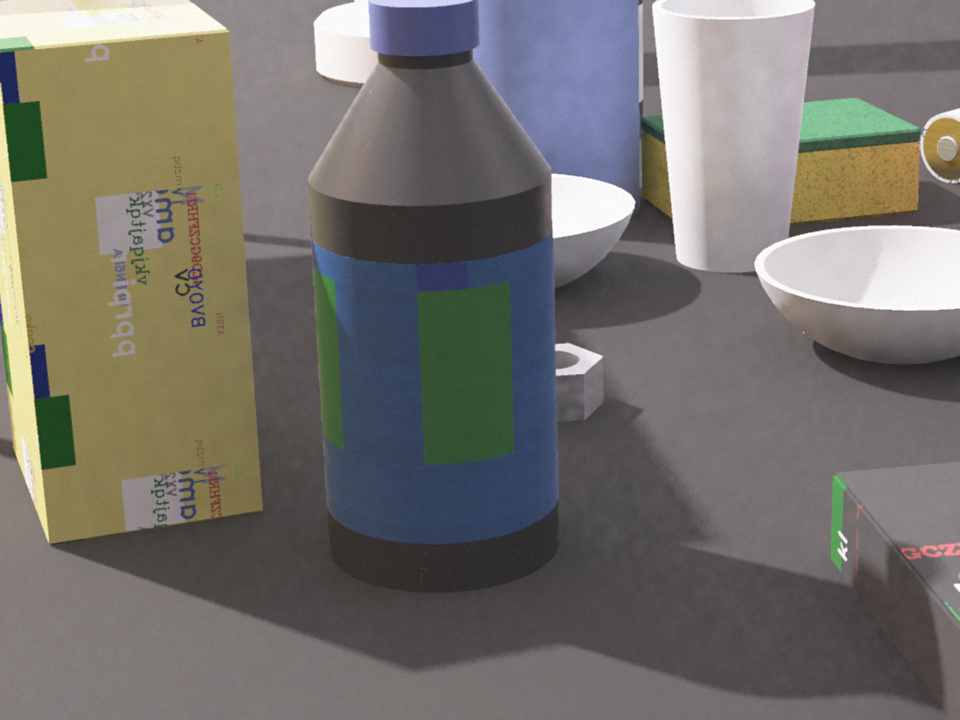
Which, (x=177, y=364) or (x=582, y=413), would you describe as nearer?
(x=177, y=364)

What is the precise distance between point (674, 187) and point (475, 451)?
1.055 feet

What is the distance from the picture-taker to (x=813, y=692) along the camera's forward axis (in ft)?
1.75

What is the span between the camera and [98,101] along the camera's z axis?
599 millimetres

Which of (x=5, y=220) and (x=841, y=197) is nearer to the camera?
(x=5, y=220)

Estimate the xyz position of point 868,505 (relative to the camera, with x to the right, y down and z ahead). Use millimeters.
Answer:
(106, 40, 578)

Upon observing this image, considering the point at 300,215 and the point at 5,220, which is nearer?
the point at 5,220

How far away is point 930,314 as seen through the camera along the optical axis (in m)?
0.73

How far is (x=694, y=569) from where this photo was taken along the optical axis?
60.5 centimetres

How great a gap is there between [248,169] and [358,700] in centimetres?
56.7

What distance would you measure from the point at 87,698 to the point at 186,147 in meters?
0.16

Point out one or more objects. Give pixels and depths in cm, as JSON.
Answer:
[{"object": "bottle", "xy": [435, 318], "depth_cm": 56.9}, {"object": "cup", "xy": [731, 123], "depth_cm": 84.9}]

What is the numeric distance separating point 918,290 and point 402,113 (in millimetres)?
314

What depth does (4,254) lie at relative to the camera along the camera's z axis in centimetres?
64.6

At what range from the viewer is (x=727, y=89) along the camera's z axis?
0.84 meters

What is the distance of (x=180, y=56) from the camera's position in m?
0.60

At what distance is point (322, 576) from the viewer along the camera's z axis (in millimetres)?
608

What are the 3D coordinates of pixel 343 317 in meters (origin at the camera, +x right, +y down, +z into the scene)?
(-0.037, -0.012, 0.579)
